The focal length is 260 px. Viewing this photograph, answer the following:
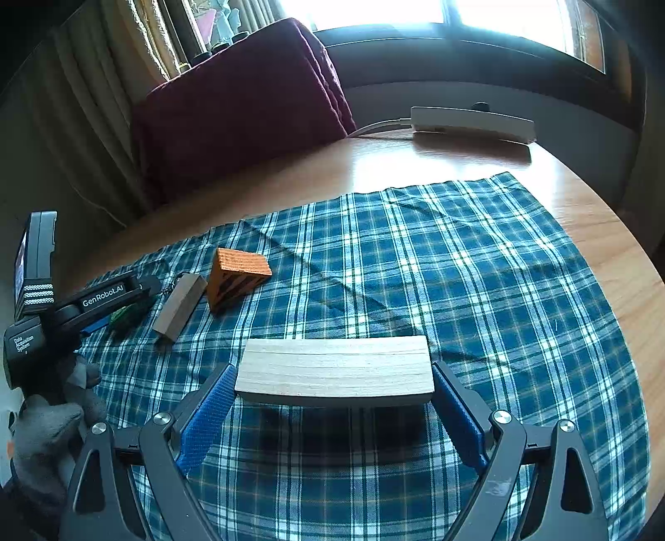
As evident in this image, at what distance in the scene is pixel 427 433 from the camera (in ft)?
0.340

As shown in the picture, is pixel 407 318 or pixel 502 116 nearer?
pixel 407 318

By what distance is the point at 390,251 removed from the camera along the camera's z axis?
182 millimetres

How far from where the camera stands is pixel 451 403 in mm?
82

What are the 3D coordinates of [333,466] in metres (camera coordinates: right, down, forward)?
(0.000, 0.085, 0.104)

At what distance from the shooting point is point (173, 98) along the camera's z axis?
30.5 cm

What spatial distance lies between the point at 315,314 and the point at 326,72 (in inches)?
15.36

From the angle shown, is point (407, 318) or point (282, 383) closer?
point (282, 383)

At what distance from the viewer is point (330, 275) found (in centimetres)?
17.8

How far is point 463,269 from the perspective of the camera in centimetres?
15.4

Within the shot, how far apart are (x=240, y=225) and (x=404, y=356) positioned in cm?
21.3

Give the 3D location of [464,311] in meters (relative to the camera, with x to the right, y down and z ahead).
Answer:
(0.077, 0.012, 0.137)

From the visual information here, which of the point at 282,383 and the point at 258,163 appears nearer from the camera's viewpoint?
the point at 282,383

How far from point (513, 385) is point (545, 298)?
6.7 cm

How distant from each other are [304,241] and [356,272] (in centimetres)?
5.8

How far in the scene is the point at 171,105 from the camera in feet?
1.034

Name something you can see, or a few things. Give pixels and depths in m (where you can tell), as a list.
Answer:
- grey wooden block (180,306): 0.178 m
- round wooden table (602,232)
- orange block (236,276): 0.177 m
- pale wooden block (334,366): 0.108 m
- white power strip (471,123): 0.260 m

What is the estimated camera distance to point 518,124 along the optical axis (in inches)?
8.93
